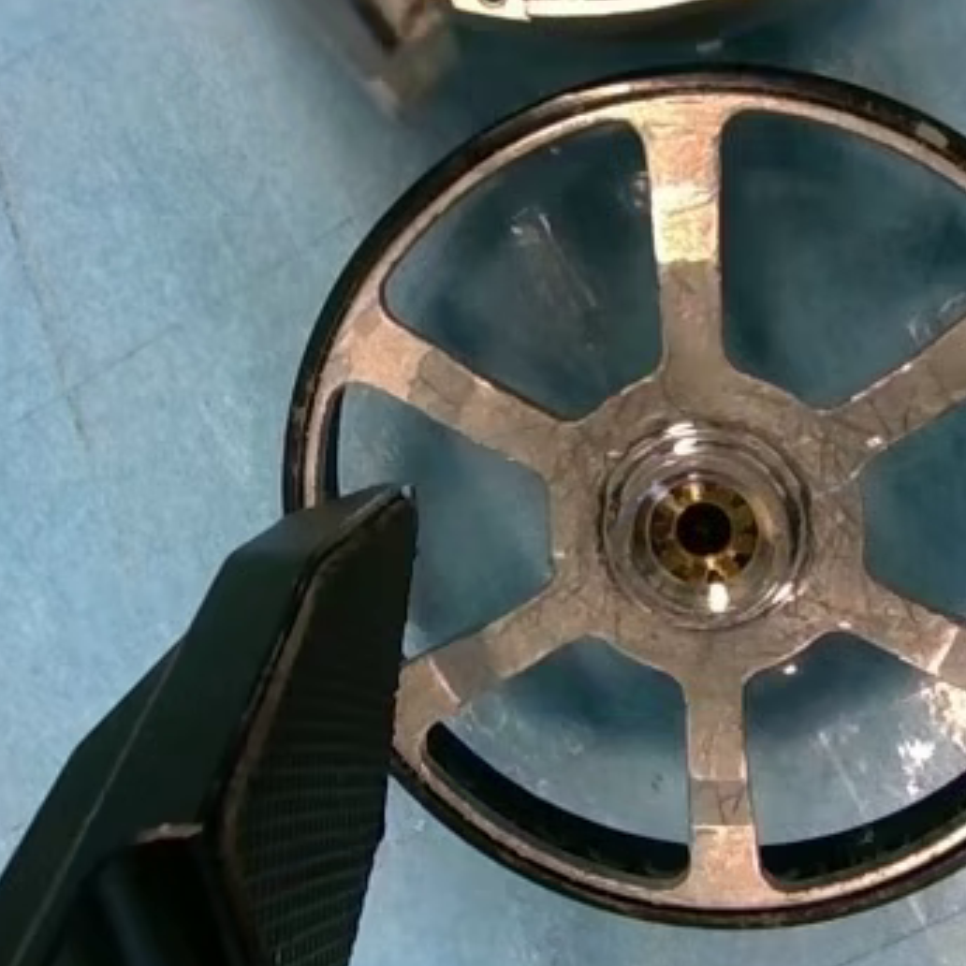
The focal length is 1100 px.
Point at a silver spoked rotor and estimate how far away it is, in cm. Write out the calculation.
Pixel: (703, 490)
Endpoints: (584, 895), (836, 86)
Span in the image = √((836 − 584)² + (895 − 86)²) = 847 px
Actual span ≈ 8.7 cm
Depth = focal length × actual span ÷ span in the image = 1100 × 8.7 ÷ 847 = 11.3 cm
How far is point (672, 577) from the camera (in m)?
0.106
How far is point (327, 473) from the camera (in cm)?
11.9
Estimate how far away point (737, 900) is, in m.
0.113
